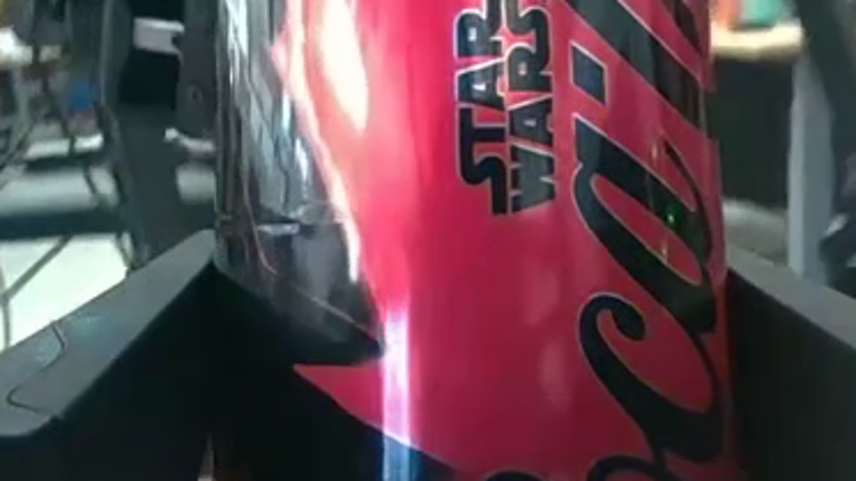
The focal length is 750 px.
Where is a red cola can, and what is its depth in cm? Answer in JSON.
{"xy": [470, 224], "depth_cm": 7.1}
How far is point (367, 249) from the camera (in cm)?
7.2
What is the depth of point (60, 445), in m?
0.06
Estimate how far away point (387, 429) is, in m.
0.07
